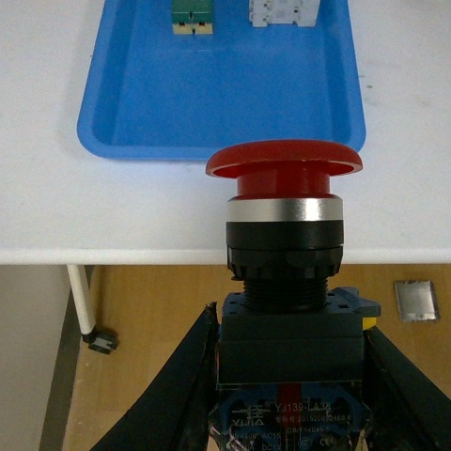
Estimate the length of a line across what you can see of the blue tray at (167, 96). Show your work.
Actual span ~ 26.4 cm
Edges: (87, 80), (358, 80)
Apparent span = 358 - 87 = 271 px
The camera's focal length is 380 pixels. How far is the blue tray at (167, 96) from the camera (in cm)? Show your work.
Depth = focal length * actual span / apparent span = 380 * 26.4 / 271 = 37.0 cm
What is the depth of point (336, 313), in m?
0.082
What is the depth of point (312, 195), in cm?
8.2
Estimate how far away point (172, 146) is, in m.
0.366
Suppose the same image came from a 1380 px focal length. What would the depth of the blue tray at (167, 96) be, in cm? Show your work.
Depth = focal length * actual span / apparent span = 1380 * 26.4 / 271 = 134.4 cm
